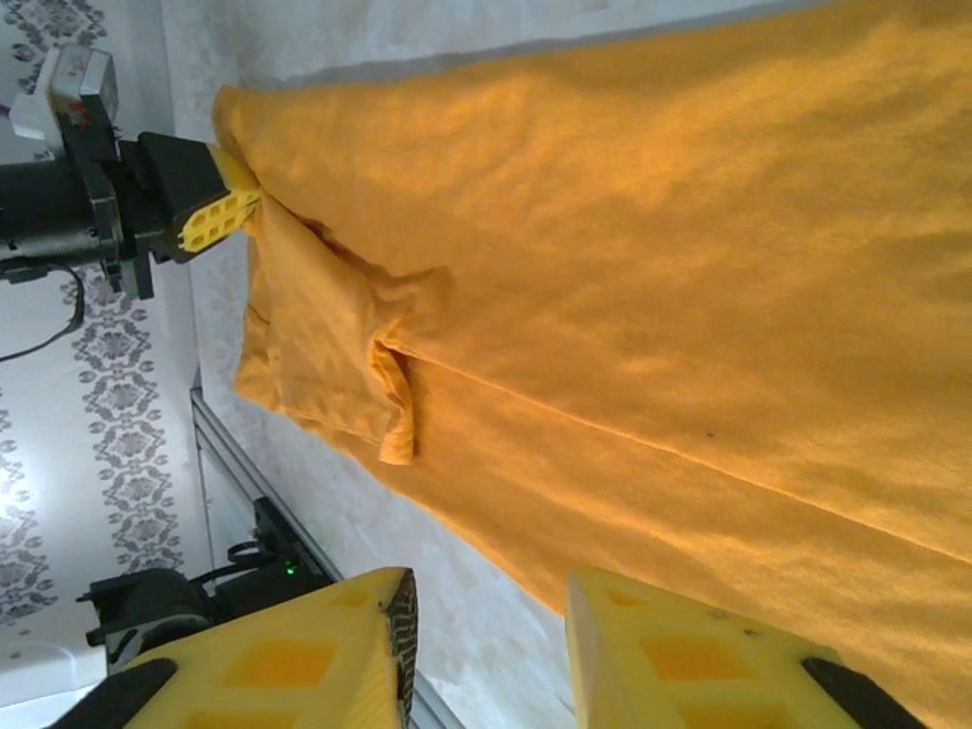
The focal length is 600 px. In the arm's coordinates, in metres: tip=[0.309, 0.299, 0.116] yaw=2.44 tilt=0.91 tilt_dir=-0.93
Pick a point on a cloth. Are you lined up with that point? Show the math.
Cloth: pixel (626, 302)
Going straight down, the gripper lands at: (784, 446)
Gap right in the picture ≈ -0.052 m
Gap up in the picture ≈ 0.031 m
Picture right, in the arm's axes = (cos(yaw), sin(yaw)) = (cos(2.44), sin(2.44)) = (-0.764, 0.645)
Picture up, in the arm's axes = (-sin(yaw), cos(yaw)) = (-0.645, -0.764)
Move = gap right × picture right + gap up × picture up = -0.052 × (-0.764, 0.645) + 0.031 × (-0.645, -0.764) = (0.020, -0.057) m
Target = tip + move = (0.309, 0.299) + (0.020, -0.057) = (0.329, 0.242) m
Length of the move = √(0.020² + (-0.057)²) = 0.060 m
Lined up (within 0.02 m)? 0.060 ≥ 0.02, so no
